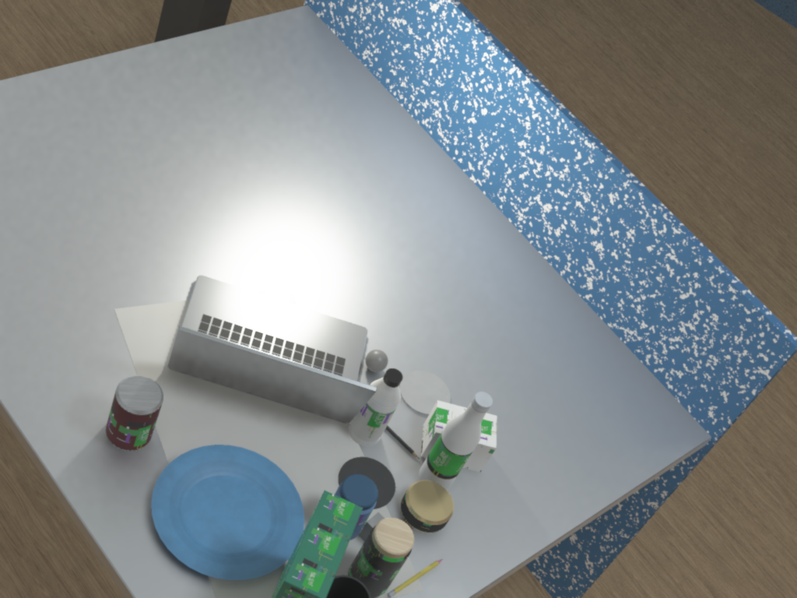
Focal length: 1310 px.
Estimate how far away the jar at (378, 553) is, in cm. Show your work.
Physical size ≈ 6.5 cm
Edges: (364, 544), (400, 568)
Apparent size = √((400 − 364)² + (568 − 544)²) = 43 px
Depth = focal length × physical size / apparent size = 1310 × 6.5 / 43 = 198.0 cm
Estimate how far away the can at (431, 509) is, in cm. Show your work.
Physical size ≈ 8.4 cm
Edges: (405, 492), (448, 520)
Apparent size = √((448 − 405)² + (520 − 492)²) = 51 px
Depth = focal length × physical size / apparent size = 1310 × 8.4 / 51 = 215.8 cm
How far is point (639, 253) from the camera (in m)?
2.496
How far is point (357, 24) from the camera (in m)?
2.880
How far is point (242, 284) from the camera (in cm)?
238.5
